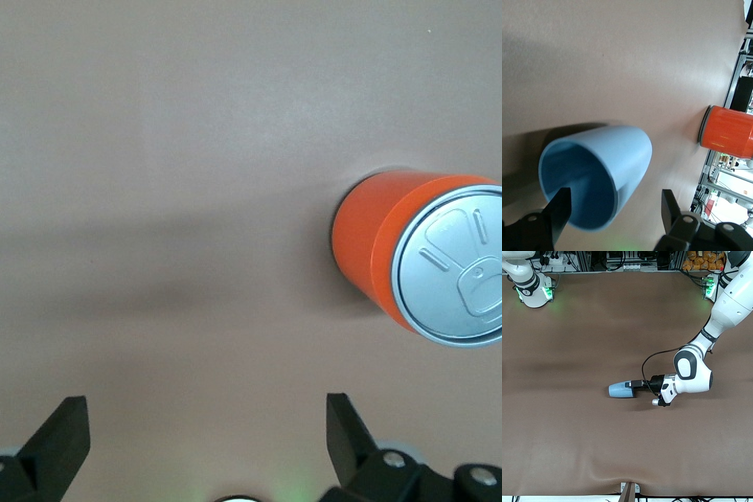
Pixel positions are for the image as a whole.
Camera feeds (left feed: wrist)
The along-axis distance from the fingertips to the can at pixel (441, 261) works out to 0.228 metres.
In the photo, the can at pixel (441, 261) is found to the right of the gripper.
